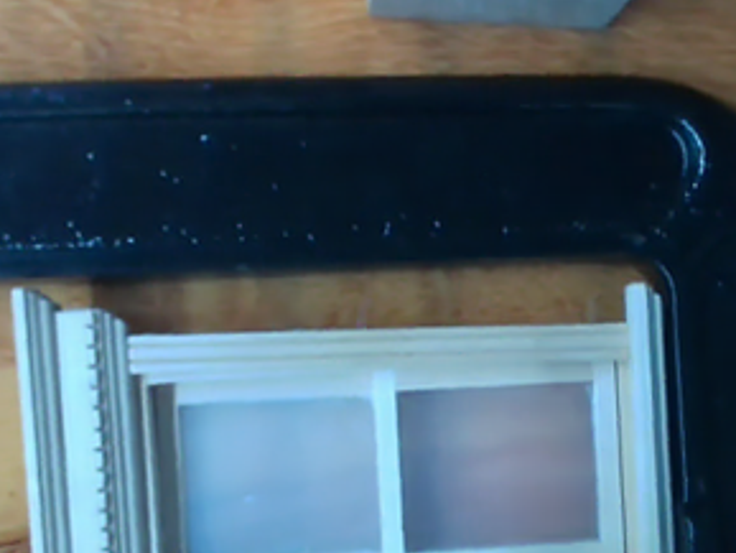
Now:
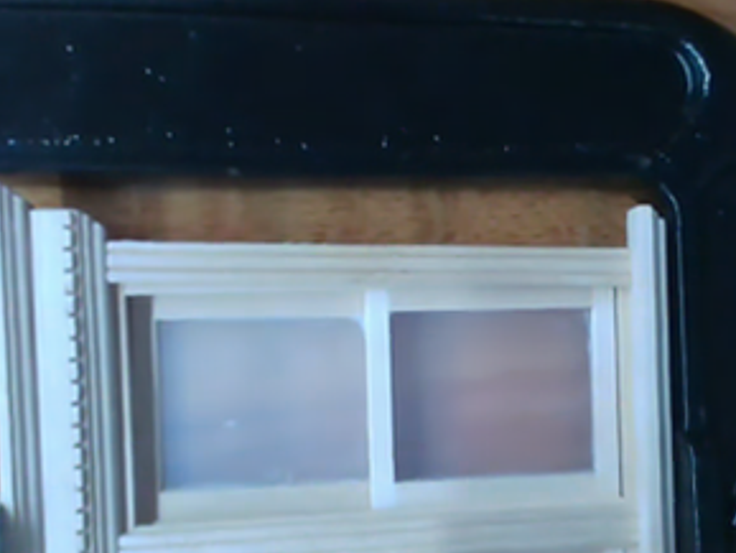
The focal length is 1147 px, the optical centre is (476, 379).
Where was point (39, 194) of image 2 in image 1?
[68, 292]
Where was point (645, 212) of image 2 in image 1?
[640, 289]
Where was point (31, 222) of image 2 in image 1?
[57, 324]
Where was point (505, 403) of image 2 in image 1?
[512, 474]
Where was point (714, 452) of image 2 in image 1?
[713, 523]
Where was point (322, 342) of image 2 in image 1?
[334, 421]
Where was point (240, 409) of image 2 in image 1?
[259, 485]
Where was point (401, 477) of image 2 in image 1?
[411, 550]
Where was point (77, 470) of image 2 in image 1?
[104, 552]
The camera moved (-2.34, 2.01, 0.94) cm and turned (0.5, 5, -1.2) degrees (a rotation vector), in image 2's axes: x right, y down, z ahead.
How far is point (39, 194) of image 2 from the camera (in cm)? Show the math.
Match in image 1: (68, 292)
Lens distortion: small
Corrected for the turn = (68, 292) rotated by (-0.5, -5, 1.2) degrees = (-46, 289)
Parallax in y = 289 - 194 = 95 px
Pixels from centre = 289 - 379 = -90 px
Depth = (focal length × move down - pixels from centre × move ahead) / parallax = (1147 × 2.01 - (-90) × 0.94) / 95 = (2305.47 - (-84.6)) / 95 = 2390.07 / 95 = 25.2 cm
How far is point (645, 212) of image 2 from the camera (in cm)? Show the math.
Match in image 1: (640, 289)
Lens distortion: small
Corrected for the turn = (640, 289) rotated by (-0.5, -5, 1.2) degrees = (541, 302)
Parallax in x = 541 - 645 = -104 px
Pixels from centre = 541 - 476 = 65 px
Depth = (focal length × move right - pixels from centre × move ahead) / parallax = (1147 × (-2.34) - 65 × 0.94) / (-104) = (-2683.98 - 61.1) / (-104) = -2745.08 / (-104) = 26.4 cm
